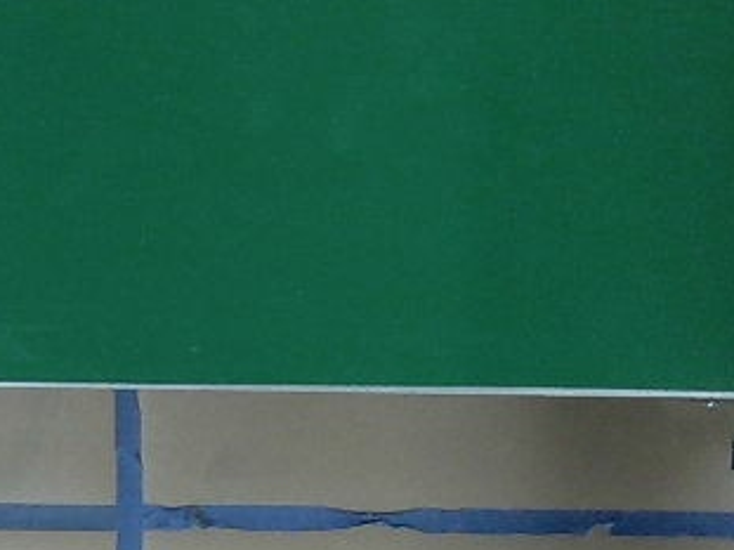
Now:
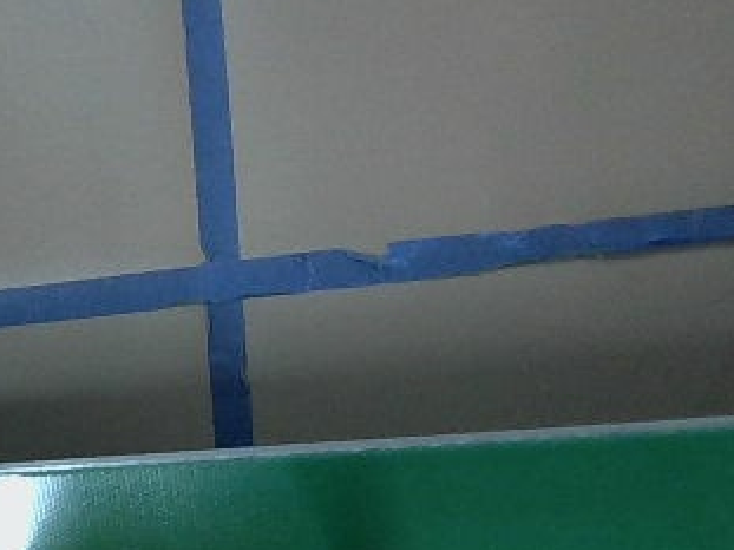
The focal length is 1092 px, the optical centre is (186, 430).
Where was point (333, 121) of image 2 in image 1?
out of view
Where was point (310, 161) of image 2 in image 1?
out of view
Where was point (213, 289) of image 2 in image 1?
out of view
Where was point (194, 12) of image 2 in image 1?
out of view
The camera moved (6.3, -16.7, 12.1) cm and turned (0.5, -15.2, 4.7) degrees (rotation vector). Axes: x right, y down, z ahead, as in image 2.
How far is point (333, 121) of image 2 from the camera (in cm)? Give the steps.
Same point in image 1: out of view, so can't triangulate
Estimated depth ≈ 27.1 cm
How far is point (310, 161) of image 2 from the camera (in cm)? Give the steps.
Same point in image 1: out of view, so can't triangulate
Estimated depth ≈ 27.3 cm
